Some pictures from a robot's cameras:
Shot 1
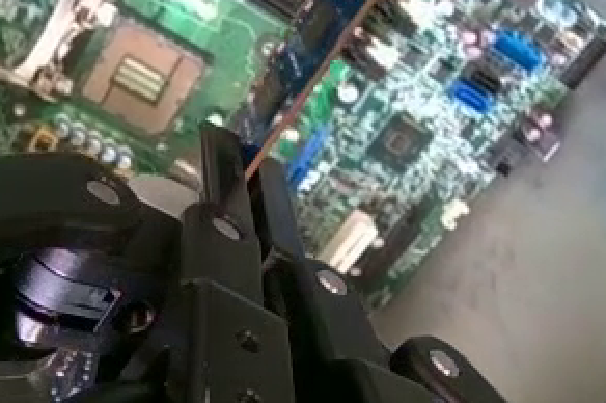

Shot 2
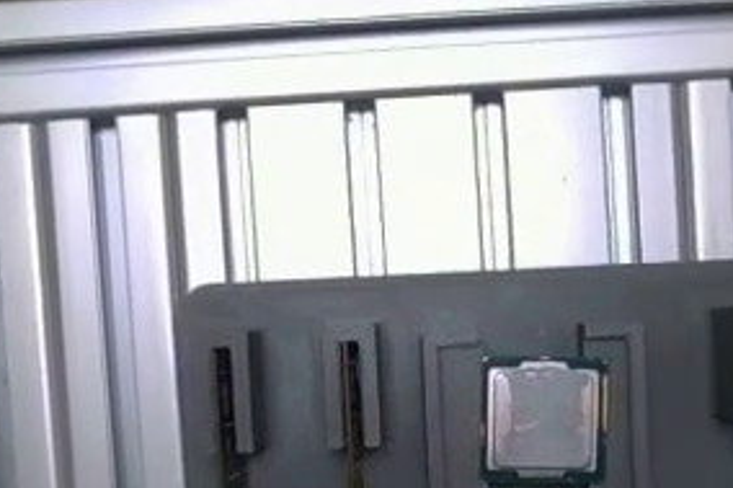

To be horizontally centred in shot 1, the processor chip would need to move right.
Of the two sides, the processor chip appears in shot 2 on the right.
